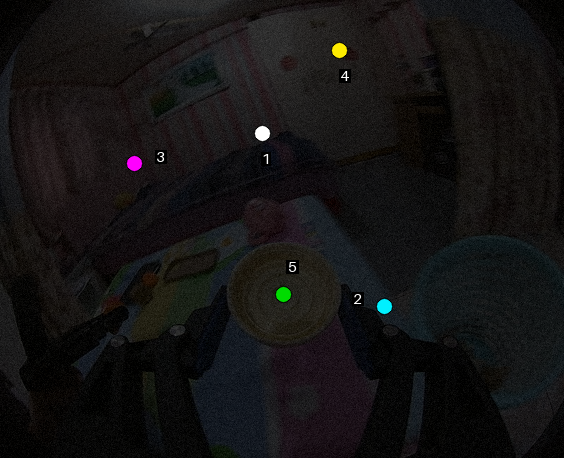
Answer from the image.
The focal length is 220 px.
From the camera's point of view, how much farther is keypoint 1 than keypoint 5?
about 273 centimeters
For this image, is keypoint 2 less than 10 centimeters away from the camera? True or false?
false
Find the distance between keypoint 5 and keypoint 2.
about 18 centimeters
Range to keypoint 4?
about 185 centimeters
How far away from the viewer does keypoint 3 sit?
about 270 centimeters
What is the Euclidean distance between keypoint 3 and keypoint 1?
about 207 centimeters
